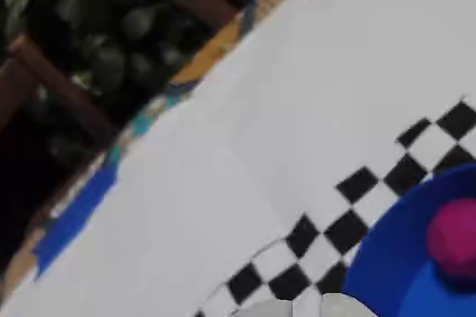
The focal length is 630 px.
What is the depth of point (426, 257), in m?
0.265
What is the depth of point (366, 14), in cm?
38.7
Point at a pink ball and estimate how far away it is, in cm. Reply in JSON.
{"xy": [467, 230], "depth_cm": 22.6}
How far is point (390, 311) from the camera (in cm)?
25.8
